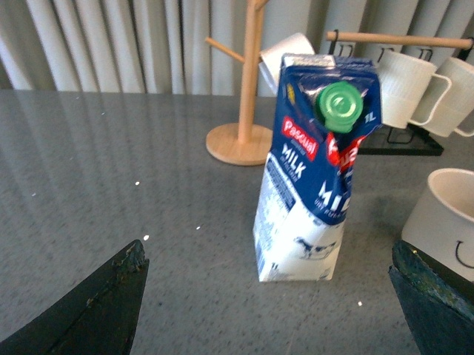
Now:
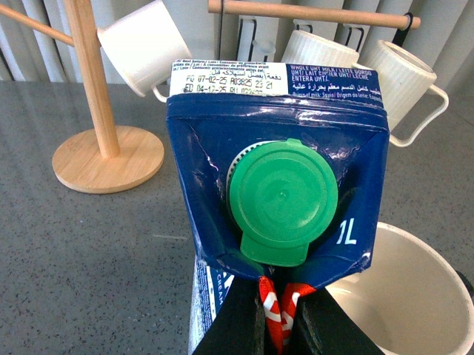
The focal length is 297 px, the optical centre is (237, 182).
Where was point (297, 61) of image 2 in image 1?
[390, 72]
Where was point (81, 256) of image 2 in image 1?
[249, 200]
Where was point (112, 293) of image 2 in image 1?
hidden
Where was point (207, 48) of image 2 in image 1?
hidden
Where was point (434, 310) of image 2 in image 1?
out of view
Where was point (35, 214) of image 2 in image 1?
[208, 176]
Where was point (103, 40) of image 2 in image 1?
[266, 59]
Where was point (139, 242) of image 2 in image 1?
hidden
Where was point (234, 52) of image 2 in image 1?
hidden
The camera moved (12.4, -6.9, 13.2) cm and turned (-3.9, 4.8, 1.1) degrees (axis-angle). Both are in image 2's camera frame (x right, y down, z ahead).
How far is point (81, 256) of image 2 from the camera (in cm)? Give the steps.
Same point in image 1: (249, 200)
Lens distortion: small
Without the rotation = (249, 200) rotated by (3.9, -4.8, -1.1) degrees = (224, 180)
Parallax in x = 224 − 81 = 143 px
Pixels from centre = 224 − 237 = -13 px
Depth = (focal length × move right − pixels from centre × move ahead) ÷ parallax = (297 × 12.4 − (-13) × 13.2) ÷ 143 = (3682.8 − (-171.6)) ÷ 143 = 3854.4 ÷ 143 = 27.0 cm
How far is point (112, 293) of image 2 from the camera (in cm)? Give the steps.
Same point in image 1: hidden, so can't triangulate
Estimated depth ≈ 24.1 cm
